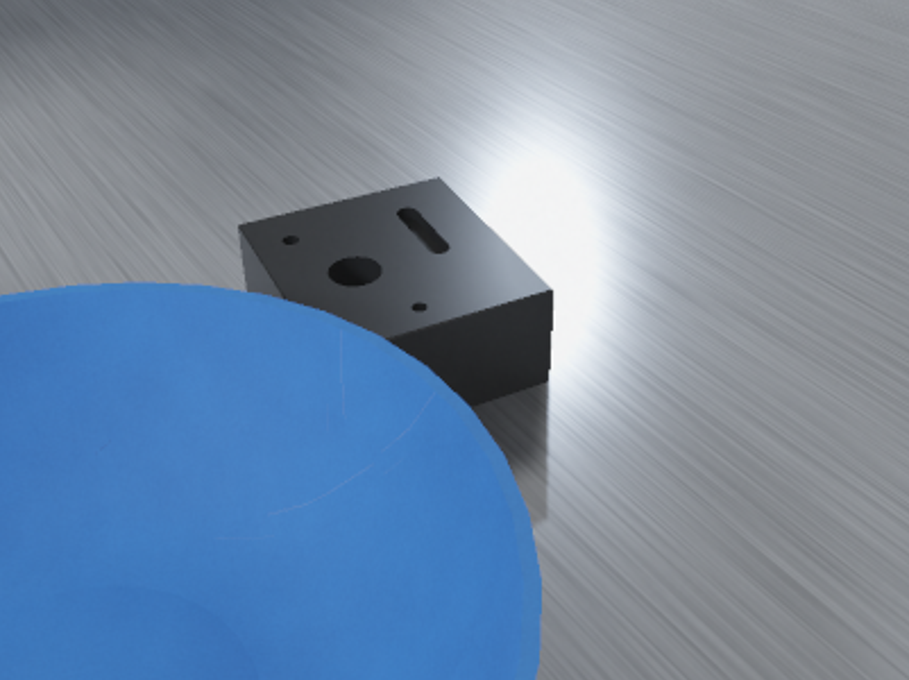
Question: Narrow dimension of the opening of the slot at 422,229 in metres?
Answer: 0.006 m

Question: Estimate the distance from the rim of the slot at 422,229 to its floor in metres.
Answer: 0.004 m

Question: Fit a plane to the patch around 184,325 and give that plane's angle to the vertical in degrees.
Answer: 24 deg

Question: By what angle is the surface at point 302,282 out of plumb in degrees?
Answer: 90 deg

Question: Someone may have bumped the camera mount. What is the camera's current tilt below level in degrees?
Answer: 37 deg

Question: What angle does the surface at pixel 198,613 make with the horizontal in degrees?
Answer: 1 deg

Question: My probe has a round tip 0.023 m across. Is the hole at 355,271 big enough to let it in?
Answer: no

